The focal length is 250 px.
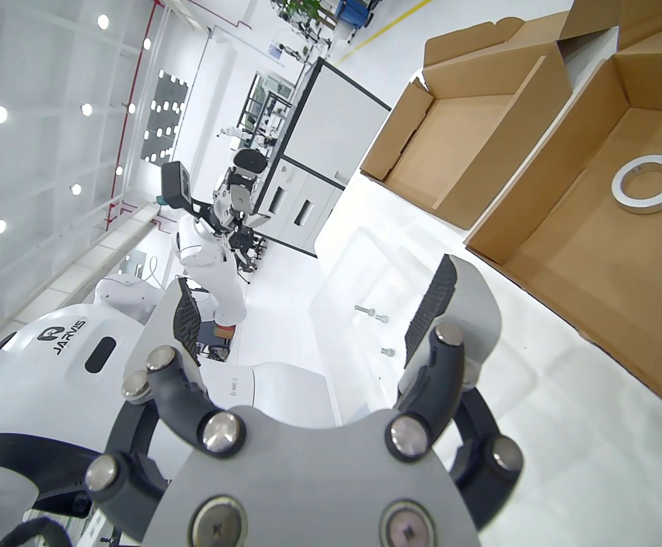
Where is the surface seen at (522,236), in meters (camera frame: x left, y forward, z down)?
(-0.230, 0.263, -0.033)

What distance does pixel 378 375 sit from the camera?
401mm

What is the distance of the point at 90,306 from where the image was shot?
0.444 metres

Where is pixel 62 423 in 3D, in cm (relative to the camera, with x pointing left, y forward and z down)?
(31.2, 28.5, 19.4)

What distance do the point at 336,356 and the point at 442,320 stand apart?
344 millimetres

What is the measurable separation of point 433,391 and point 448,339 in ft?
0.055

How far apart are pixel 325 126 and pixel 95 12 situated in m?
5.236

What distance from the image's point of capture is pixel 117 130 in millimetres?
4875

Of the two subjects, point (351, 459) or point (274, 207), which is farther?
point (274, 207)

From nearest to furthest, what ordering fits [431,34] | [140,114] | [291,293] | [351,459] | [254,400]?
[351,459]
[254,400]
[431,34]
[291,293]
[140,114]

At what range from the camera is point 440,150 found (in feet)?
1.478

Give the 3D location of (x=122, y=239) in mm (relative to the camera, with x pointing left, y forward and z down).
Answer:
(4265, 5417, -590)

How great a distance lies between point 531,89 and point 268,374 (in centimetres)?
60.4

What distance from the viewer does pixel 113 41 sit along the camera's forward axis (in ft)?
12.586

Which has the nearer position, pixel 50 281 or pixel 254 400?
pixel 254 400

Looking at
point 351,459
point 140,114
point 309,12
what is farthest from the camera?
point 140,114

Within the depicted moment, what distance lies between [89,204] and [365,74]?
18.638 ft

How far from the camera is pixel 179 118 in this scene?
5.292 m

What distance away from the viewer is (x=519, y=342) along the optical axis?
24.2 cm

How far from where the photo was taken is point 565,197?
243 mm

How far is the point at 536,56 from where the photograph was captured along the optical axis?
26.7 centimetres

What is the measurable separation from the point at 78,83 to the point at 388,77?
15.548 feet
